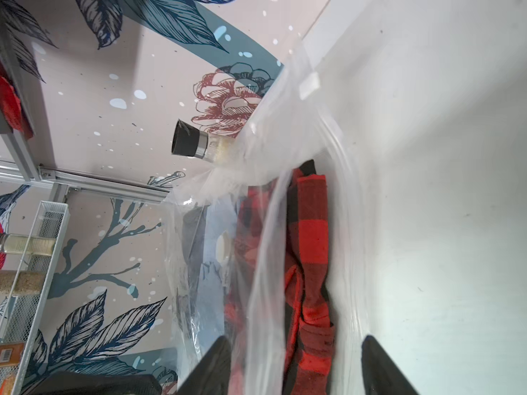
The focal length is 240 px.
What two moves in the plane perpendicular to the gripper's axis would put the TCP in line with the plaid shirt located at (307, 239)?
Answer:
right: 0.6 in, then down: 1.6 in
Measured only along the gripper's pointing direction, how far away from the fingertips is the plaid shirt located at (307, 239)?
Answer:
approximately 5.4 in
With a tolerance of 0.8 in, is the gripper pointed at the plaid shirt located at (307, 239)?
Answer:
no
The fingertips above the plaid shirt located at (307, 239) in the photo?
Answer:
no
